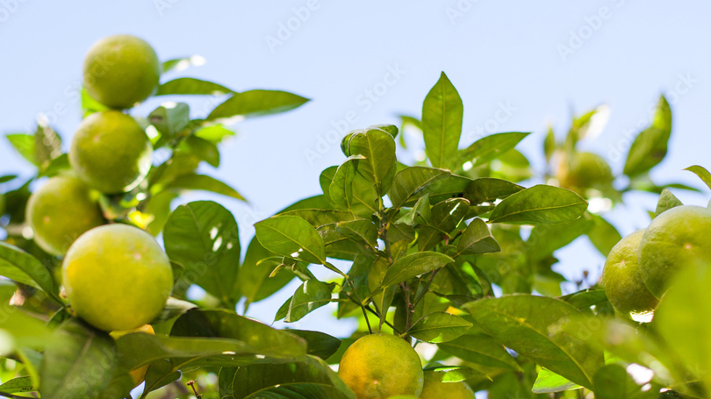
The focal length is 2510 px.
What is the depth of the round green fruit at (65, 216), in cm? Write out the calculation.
Opposite edges: (33, 235), (90, 190)
Physical span ≈ 5.3 cm
Apparent span = √((90 − 33)² + (235 − 190)²) = 73 px
Distance from the camera = focal length × physical span / apparent span = 2510 × 5.3 / 73 = 182.2 cm
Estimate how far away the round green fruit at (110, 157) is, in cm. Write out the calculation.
Opposite edges: (110, 110), (110, 194)
Physical span ≈ 6.0 cm
Apparent span = 194 − 110 = 84 px
Distance from the camera = focal length × physical span / apparent span = 2510 × 6.0 / 84 = 179.3 cm
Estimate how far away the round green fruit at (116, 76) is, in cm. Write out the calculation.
Opposite edges: (82, 71), (159, 71)
Physical span ≈ 5.6 cm
Apparent span = 159 − 82 = 77 px
Distance from the camera = focal length × physical span / apparent span = 2510 × 5.6 / 77 = 182.5 cm
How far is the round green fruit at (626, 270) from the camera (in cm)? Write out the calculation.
Opposite edges: (631, 233), (648, 321)
Physical span ≈ 5.9 cm
Apparent span = √((648 − 631)² + (321 − 233)²) = 90 px
Distance from the camera = focal length × physical span / apparent span = 2510 × 5.9 / 90 = 164.5 cm
